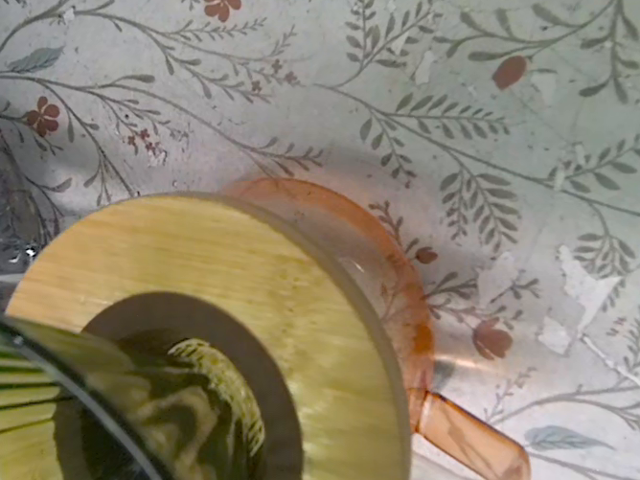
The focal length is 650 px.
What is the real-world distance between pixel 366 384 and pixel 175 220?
0.05 meters

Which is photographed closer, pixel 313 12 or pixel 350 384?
pixel 350 384

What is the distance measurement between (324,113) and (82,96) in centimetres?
10.0

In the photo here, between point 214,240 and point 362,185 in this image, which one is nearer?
point 214,240

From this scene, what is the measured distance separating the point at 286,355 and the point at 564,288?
115mm

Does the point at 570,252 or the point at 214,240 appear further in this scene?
the point at 570,252

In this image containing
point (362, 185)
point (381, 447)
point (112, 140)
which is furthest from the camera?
point (112, 140)

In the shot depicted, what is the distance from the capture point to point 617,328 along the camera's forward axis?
208 mm

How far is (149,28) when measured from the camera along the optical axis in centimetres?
23.7

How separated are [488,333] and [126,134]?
0.486 feet

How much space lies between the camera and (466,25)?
20.9cm

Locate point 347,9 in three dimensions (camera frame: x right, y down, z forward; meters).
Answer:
(0.008, -0.073, 0.217)

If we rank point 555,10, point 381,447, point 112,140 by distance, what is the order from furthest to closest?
point 112,140 → point 555,10 → point 381,447

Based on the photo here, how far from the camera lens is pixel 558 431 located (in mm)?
216

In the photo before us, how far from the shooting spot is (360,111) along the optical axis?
0.721ft

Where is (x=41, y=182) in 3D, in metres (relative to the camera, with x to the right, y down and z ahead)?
(-0.117, -0.023, 0.257)

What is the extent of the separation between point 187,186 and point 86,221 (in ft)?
0.34

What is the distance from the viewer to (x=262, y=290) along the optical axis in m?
0.13

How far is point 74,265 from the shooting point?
0.14 meters

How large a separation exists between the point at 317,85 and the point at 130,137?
3.03 inches

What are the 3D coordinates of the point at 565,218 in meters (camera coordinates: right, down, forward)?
(0.074, -0.007, 0.208)

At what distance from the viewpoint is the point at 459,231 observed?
0.22 m

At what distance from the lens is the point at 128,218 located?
0.14 m
